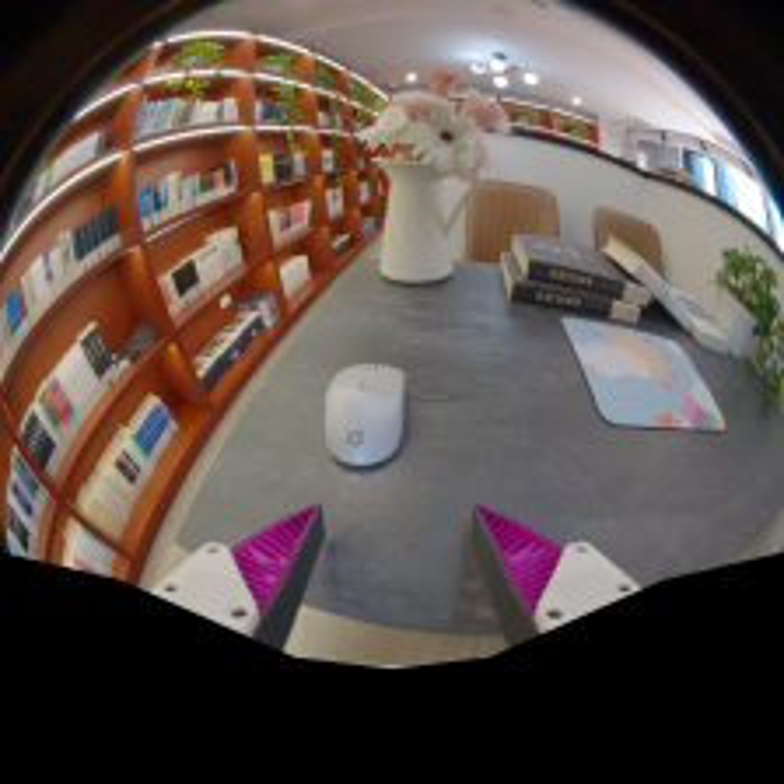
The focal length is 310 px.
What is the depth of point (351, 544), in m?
0.185
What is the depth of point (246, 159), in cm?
113.7
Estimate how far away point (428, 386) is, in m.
0.294
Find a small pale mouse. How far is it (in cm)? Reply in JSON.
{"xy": [362, 407], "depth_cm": 23.1}
